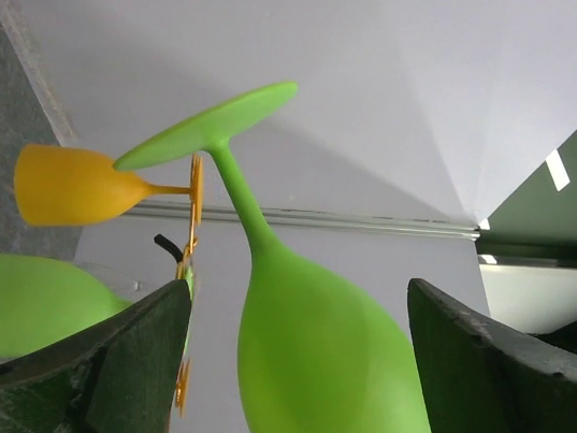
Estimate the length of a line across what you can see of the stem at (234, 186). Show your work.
Real span ~ 4.5 cm
Endpoints: (214, 145), (265, 246)
Span in pixels = sqrt((265 - 214)**2 + (246 - 145)**2) = 113 px
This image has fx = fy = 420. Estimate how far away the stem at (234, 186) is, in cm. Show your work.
Distance = focal length * real span / span in pixels = 420 * 4.5 / 113 = 16.7 cm
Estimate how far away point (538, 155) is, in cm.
83.2
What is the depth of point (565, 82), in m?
0.674
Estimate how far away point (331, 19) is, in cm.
57.4
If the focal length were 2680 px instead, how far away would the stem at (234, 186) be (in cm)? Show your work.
Distance = focal length * real span / span in pixels = 2680 * 4.5 / 113 = 106.7 cm
